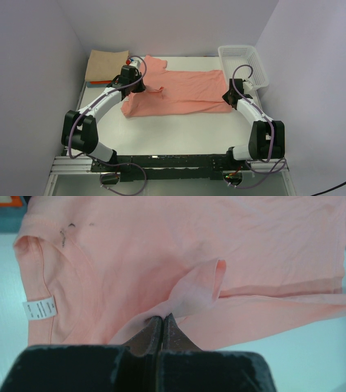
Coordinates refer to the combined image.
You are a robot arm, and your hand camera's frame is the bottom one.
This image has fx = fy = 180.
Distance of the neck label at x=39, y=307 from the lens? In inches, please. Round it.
9 in

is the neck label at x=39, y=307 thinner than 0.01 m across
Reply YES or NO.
NO

